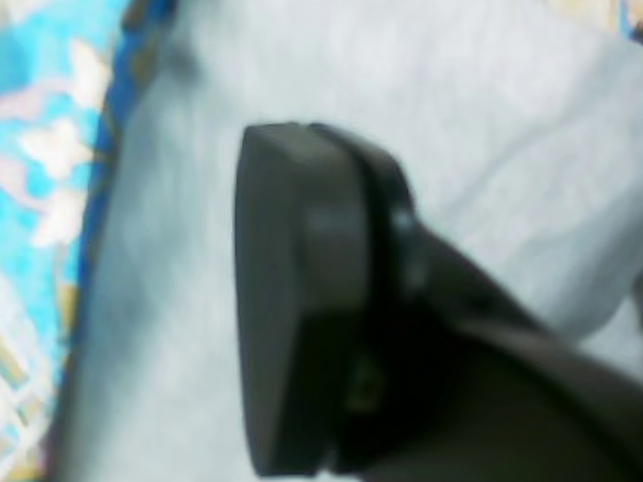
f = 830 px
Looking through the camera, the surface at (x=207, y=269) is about 218 millimetres away.
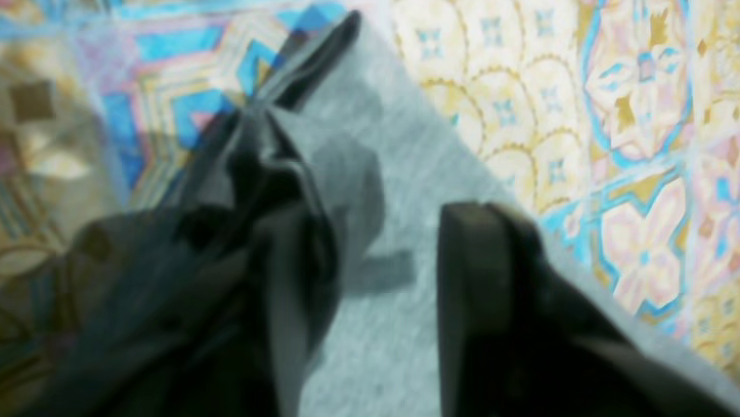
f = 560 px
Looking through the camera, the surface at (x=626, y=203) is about 255 millimetres away.
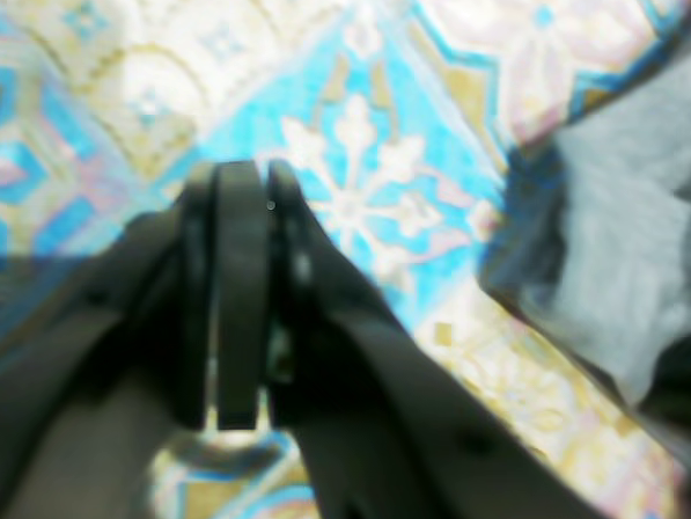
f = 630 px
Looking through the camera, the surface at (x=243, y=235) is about 92 millimetres away.
